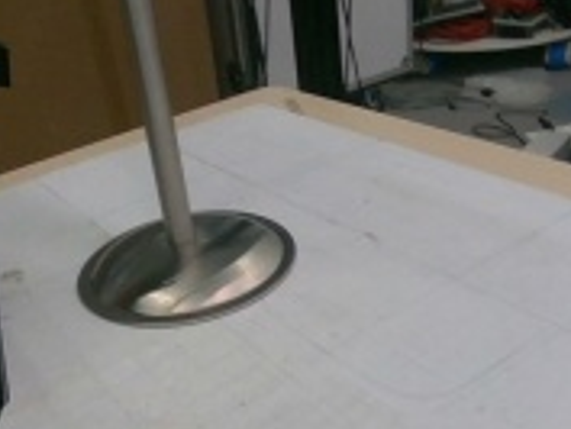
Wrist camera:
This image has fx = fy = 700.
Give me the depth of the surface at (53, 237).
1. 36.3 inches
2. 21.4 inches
2.
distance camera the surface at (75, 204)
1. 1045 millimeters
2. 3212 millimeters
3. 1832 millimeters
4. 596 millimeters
4.
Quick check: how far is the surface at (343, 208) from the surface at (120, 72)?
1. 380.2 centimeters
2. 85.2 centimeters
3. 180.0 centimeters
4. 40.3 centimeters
3.
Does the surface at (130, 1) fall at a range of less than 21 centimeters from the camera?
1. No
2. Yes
1.
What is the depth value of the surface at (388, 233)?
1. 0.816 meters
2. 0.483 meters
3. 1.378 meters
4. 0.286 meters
2.
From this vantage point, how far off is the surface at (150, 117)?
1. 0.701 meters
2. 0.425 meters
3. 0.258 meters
2.
